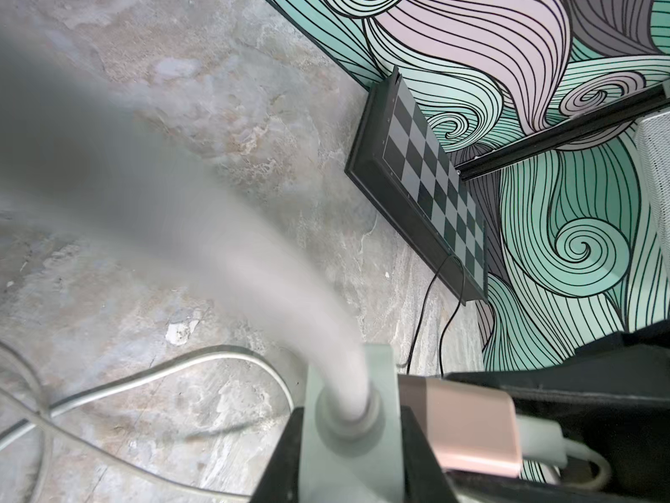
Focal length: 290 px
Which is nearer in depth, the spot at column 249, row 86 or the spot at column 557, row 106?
the spot at column 249, row 86
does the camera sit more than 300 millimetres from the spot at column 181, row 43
no
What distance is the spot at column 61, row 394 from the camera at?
roughly 147 millimetres
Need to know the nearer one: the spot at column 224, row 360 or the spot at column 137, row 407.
the spot at column 137, row 407
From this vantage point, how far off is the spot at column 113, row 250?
roughly 173 millimetres
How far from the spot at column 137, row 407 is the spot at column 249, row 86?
roughly 246 millimetres
